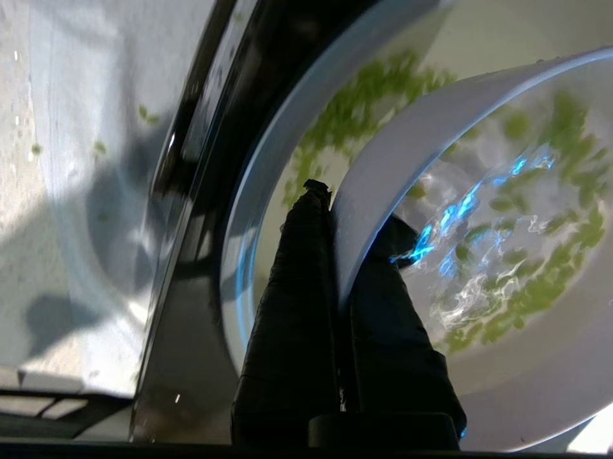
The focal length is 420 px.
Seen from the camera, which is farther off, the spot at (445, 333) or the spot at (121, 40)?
spot at (121, 40)

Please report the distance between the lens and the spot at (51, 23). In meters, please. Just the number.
0.24

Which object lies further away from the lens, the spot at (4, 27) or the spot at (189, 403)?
spot at (4, 27)

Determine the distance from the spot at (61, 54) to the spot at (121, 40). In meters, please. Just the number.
0.04

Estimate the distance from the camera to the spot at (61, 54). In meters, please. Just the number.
0.24

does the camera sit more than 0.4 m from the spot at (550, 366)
Nope.

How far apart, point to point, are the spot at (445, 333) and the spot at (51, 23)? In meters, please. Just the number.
0.27

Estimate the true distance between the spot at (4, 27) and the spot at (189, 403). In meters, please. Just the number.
0.24

